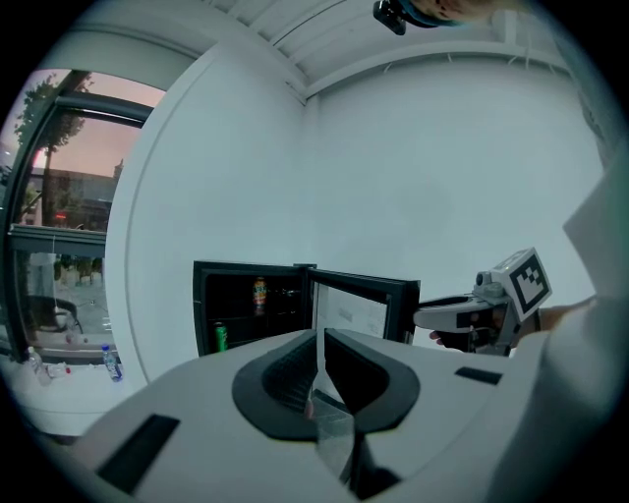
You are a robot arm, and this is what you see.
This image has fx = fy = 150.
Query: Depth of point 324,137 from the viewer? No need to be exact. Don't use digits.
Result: one hundred centimetres
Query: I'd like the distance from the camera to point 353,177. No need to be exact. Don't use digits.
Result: eighty-five centimetres
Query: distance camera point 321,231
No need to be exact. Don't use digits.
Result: ninety-five centimetres
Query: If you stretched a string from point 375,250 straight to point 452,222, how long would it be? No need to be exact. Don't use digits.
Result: forty centimetres
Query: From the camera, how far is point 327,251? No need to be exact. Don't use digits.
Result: ninety-two centimetres
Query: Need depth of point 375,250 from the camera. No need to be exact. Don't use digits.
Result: seventy-five centimetres
